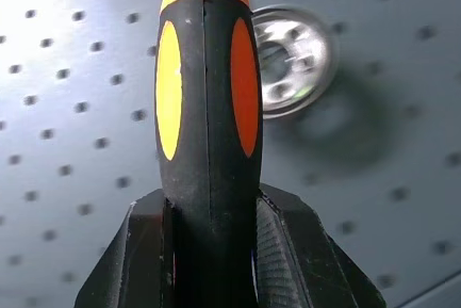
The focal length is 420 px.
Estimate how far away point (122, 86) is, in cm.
22.2
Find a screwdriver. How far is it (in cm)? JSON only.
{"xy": [209, 97], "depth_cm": 8.9}
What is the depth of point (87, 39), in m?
0.234
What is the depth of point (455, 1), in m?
0.178
